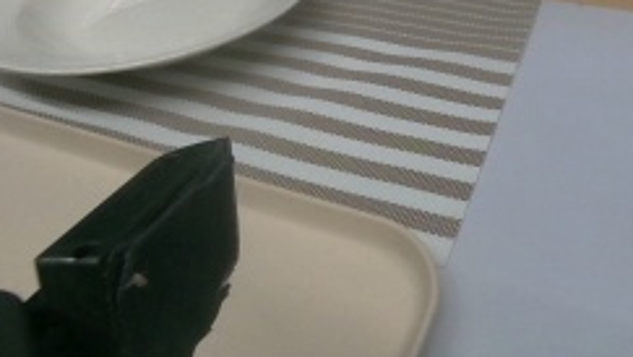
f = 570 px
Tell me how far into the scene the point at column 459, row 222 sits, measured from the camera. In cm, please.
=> The camera is 23.8 centimeters from the point at column 459, row 222.
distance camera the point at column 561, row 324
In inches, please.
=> About 7.8 inches from the camera.
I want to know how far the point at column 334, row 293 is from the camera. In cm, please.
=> Its depth is about 21.9 centimeters.
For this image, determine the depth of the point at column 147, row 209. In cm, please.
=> It's about 7.1 centimeters away.
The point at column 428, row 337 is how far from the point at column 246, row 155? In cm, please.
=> Straight line: 13.0 centimeters.
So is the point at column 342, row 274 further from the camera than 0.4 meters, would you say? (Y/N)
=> N.
